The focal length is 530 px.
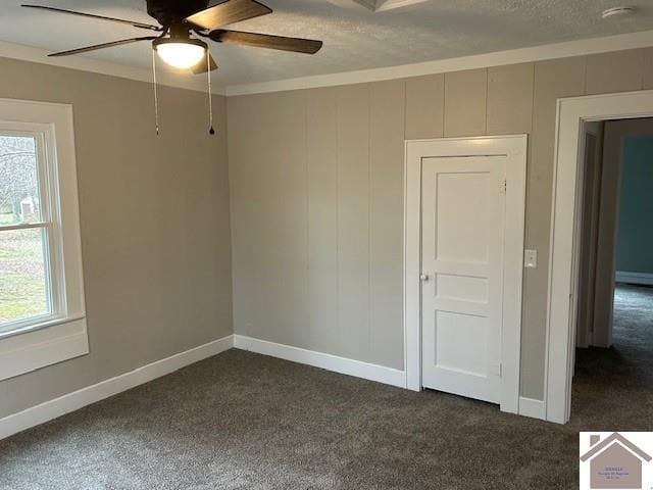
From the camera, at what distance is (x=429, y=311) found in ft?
13.1

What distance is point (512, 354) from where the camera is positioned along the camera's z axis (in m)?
3.64

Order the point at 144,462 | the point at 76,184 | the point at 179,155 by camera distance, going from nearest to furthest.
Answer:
the point at 144,462 < the point at 76,184 < the point at 179,155

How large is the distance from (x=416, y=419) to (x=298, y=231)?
72.5 inches

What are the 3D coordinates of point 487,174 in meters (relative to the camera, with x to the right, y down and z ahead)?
(1.10, -0.49, 3.61)

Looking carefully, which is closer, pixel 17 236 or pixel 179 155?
pixel 17 236

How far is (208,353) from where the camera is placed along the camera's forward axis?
190 inches

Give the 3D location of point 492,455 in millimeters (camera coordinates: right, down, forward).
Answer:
(974, 1238, 3100)

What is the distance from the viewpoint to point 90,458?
312 centimetres

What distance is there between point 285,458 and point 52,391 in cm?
175

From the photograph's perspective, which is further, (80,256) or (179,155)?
(179,155)

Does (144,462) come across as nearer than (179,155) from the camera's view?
Yes

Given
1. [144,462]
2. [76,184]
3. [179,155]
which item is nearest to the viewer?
[144,462]

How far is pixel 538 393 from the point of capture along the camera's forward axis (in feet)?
11.7

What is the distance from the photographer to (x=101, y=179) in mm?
3836

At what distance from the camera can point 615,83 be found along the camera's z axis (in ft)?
10.2

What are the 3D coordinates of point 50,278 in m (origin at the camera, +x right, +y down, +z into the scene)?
(-1.89, 0.23, 3.62)

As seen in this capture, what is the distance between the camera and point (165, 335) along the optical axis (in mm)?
4418

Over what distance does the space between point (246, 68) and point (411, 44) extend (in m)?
1.35

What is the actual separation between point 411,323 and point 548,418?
1.13m

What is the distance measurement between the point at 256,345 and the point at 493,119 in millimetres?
2891

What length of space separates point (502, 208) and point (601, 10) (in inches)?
53.0

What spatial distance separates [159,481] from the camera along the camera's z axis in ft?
9.46
